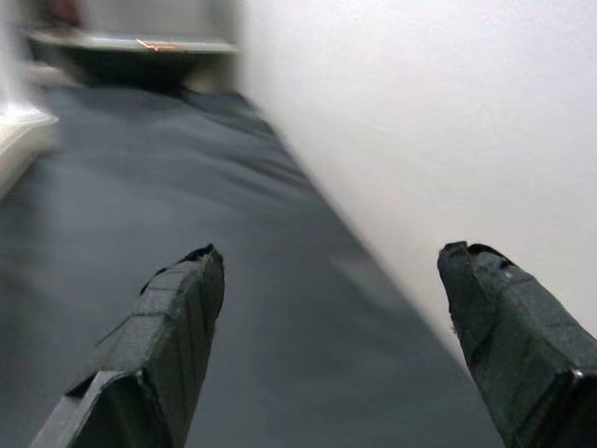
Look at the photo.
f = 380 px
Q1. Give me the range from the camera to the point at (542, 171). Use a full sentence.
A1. The camera is separated from the point at (542, 171) by 297 mm.

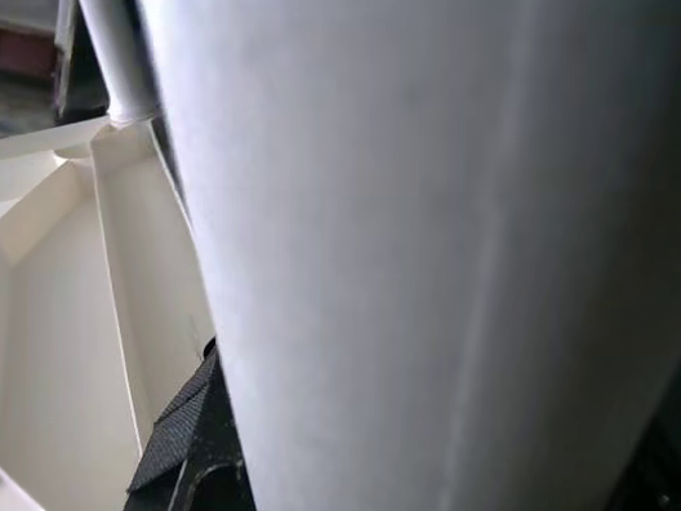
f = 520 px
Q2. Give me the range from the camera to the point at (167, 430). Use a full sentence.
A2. The camera is separated from the point at (167, 430) by 73 mm.

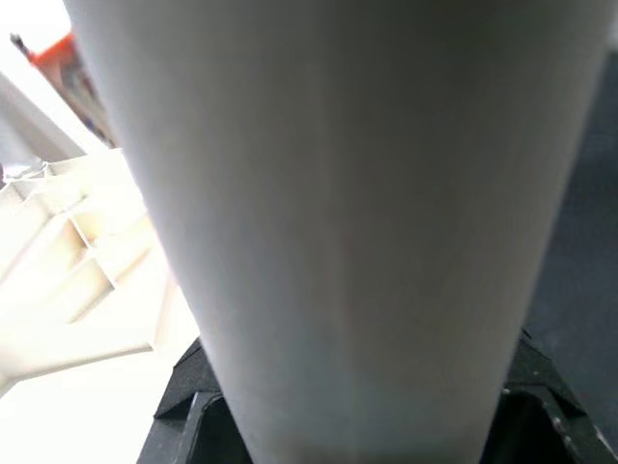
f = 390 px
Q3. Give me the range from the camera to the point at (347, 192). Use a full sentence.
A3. The camera is separated from the point at (347, 192) by 41 mm.

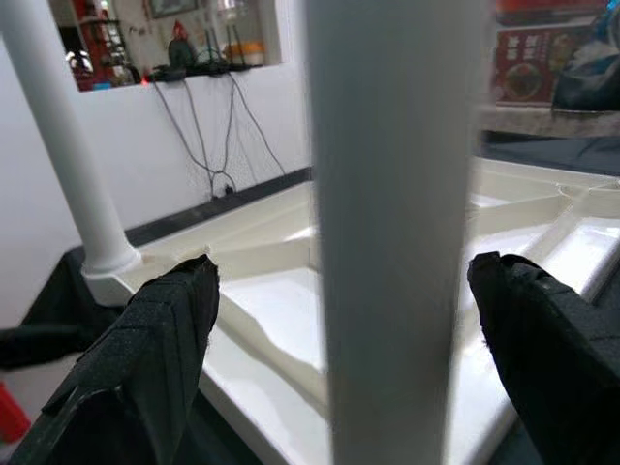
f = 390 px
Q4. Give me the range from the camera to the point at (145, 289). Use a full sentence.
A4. The camera is separated from the point at (145, 289) by 85 mm.

